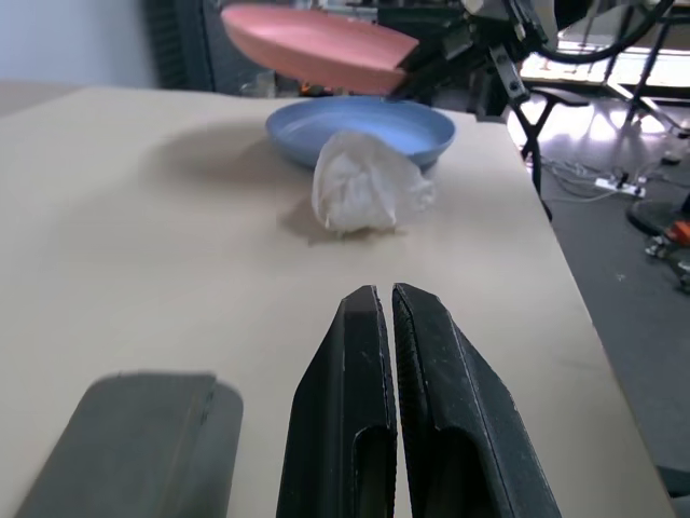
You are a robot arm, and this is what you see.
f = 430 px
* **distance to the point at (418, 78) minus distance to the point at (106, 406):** 6.8 inches
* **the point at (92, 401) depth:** 6.1 inches
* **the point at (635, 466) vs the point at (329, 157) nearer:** the point at (635, 466)
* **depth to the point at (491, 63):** 12.1 inches
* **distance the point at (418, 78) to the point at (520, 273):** 6.6 inches
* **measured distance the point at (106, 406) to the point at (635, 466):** 8.0 inches
